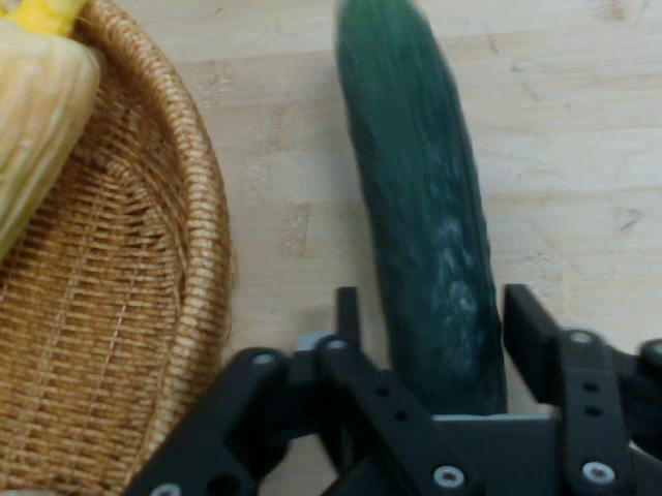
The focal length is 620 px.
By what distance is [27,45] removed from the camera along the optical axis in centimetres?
19.9

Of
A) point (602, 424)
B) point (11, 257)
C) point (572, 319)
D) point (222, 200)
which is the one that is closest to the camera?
point (602, 424)

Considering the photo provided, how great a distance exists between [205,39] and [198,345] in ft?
0.566

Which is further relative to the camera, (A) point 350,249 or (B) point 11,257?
(B) point 11,257

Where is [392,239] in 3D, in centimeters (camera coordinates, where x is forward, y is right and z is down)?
(20.1, 2.0, -0.3)

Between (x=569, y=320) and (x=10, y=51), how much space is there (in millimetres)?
205

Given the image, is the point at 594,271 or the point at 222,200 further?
the point at 594,271

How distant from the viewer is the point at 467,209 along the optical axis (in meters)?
0.201

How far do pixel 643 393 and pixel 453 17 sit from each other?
18.9cm

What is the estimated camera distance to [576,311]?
223 mm

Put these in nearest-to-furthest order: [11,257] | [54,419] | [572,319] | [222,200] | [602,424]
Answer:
1. [602,424]
2. [222,200]
3. [572,319]
4. [54,419]
5. [11,257]

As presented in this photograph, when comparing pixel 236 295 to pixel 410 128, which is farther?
pixel 236 295

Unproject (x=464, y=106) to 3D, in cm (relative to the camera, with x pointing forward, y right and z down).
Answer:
(25.5, 5.4, -5.7)

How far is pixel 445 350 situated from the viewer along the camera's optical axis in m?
0.188

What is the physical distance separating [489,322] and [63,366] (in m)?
0.169

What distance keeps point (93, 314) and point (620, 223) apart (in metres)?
0.206

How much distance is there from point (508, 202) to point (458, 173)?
0.151ft

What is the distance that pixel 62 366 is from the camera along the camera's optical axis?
0.253m

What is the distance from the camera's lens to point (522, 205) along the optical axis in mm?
238

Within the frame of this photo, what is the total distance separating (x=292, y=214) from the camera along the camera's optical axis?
10.13 inches

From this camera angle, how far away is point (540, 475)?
10.0 centimetres

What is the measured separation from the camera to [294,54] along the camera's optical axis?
0.280 metres

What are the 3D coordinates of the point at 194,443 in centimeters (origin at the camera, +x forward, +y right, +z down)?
(10.9, -2.4, 3.4)
